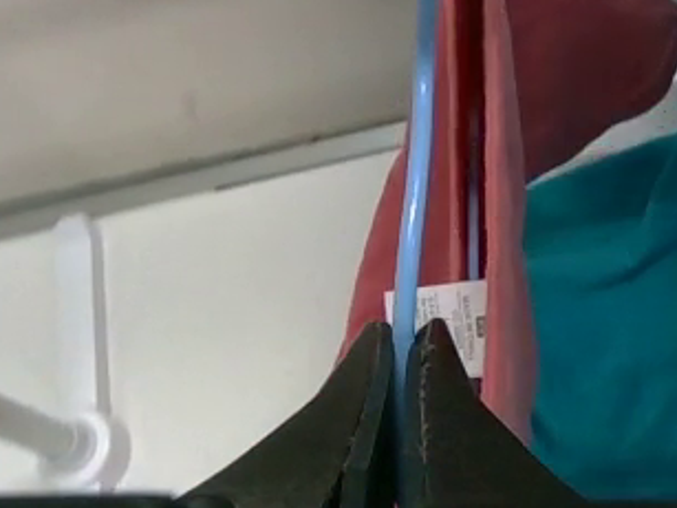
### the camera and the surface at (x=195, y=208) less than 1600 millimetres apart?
yes

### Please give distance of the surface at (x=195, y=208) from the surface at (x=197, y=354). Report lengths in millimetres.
Around 123 millimetres.

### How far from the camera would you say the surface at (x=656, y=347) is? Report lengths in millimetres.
The surface at (x=656, y=347) sits about 551 millimetres away.

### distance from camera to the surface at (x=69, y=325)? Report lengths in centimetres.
About 67.4 centimetres.

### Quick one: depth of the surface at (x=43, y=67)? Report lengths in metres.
Around 0.639 metres.

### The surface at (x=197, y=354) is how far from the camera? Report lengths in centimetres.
Around 65.7 centimetres.

